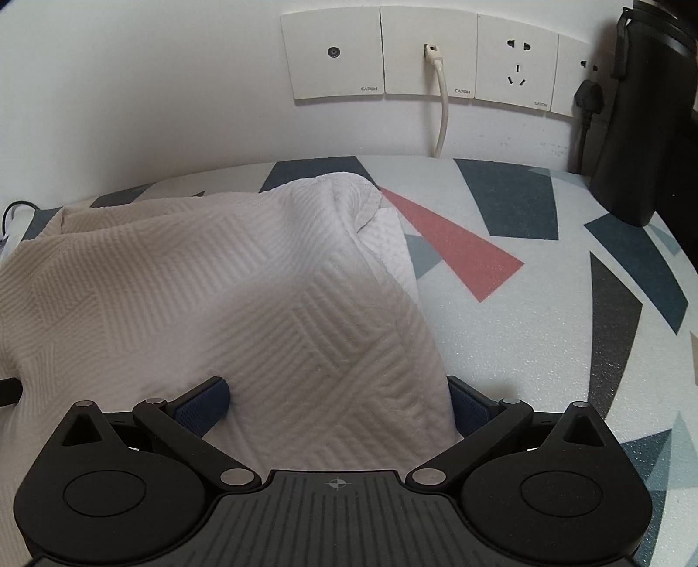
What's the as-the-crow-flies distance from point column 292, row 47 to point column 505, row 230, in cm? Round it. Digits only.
25

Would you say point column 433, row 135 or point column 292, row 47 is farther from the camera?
point column 433, row 135

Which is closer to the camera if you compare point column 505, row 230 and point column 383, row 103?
point column 505, row 230

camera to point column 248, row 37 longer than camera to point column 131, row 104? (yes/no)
no

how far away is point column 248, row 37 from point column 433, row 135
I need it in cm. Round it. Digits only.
21

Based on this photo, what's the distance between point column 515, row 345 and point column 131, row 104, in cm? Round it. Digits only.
43

